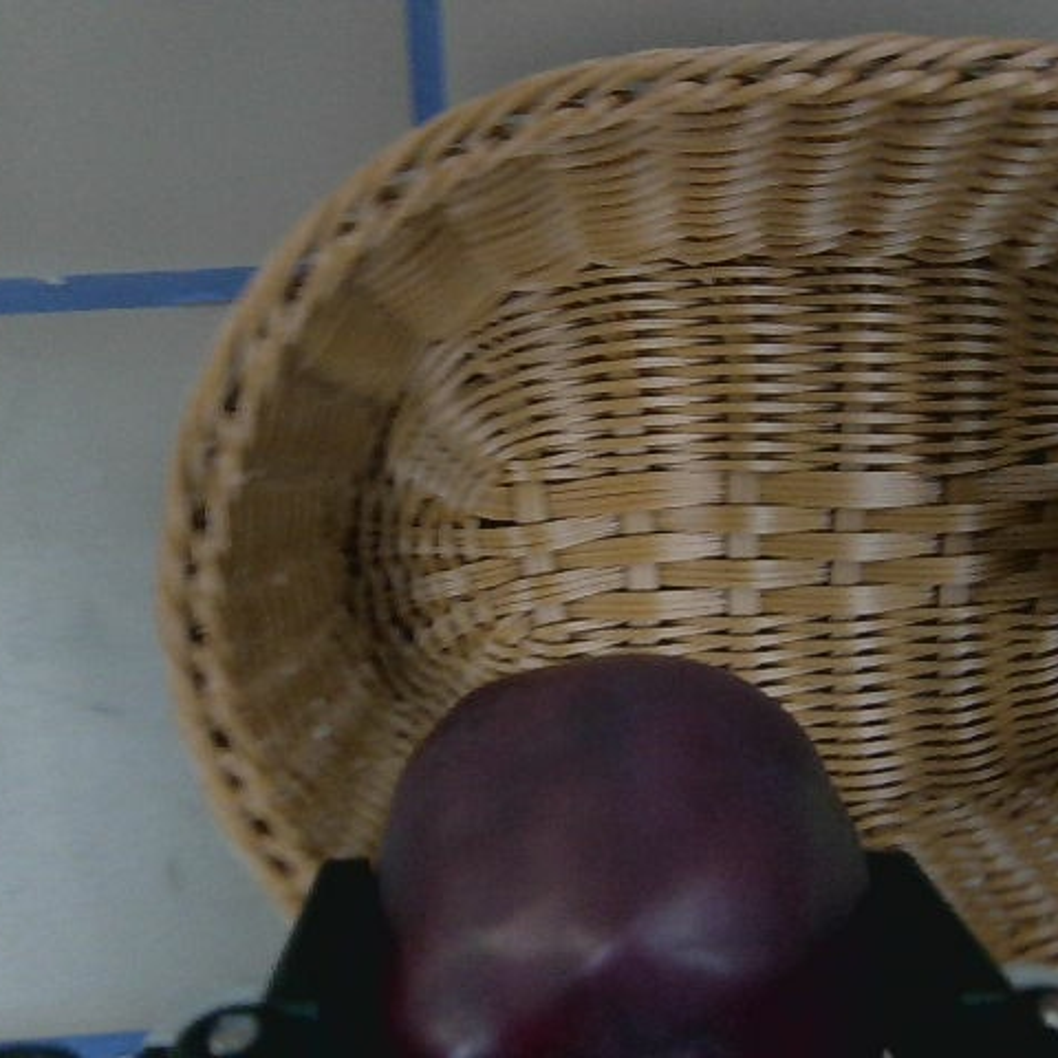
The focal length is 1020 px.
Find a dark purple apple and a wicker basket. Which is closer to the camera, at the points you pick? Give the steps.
Dark purple apple: at (622, 858), depth ≈ 11.9 cm
Wicker basket: at (748, 362), depth ≈ 29.6 cm
Depths: 11.9 < 29.6
Closer: dark purple apple
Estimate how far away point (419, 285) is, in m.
0.259
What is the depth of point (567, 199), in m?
0.257
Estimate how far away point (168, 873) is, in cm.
31.8
